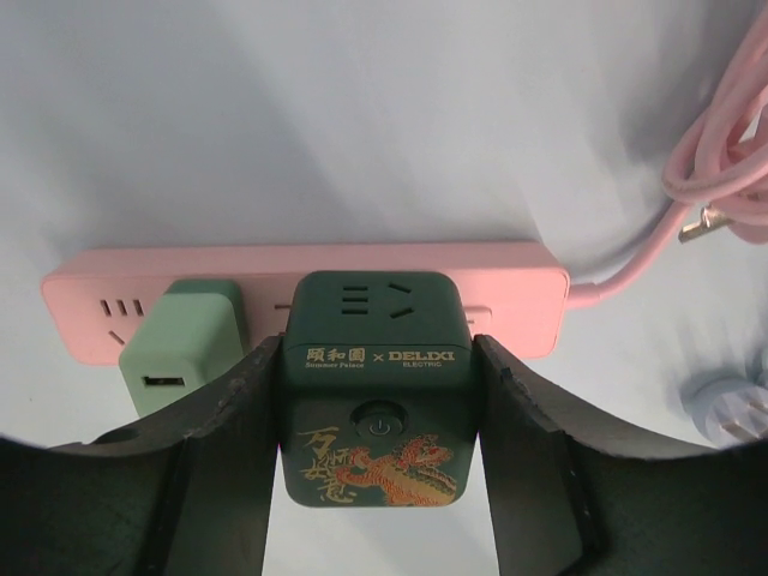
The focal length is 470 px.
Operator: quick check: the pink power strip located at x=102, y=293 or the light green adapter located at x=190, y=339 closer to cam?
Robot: light green adapter
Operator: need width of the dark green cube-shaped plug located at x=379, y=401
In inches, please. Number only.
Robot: 2.0
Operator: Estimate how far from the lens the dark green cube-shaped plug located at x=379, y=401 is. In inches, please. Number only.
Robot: 4.7
